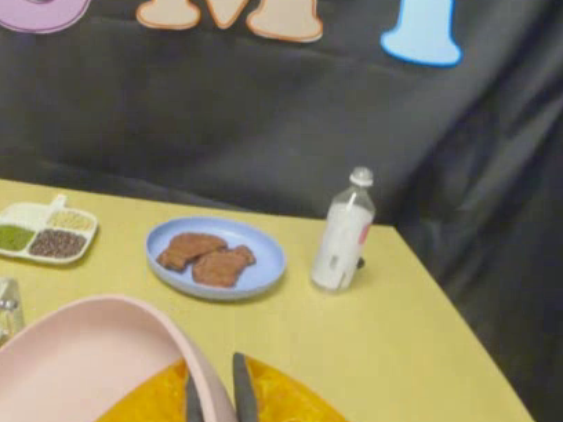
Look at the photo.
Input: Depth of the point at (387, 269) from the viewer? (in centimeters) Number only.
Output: 67.7
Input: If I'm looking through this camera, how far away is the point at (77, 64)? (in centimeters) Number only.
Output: 73.9
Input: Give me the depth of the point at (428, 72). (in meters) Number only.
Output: 0.787
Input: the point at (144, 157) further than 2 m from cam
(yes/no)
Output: no
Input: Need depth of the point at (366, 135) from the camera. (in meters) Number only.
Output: 0.825
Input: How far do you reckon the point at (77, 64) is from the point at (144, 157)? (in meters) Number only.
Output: 0.247
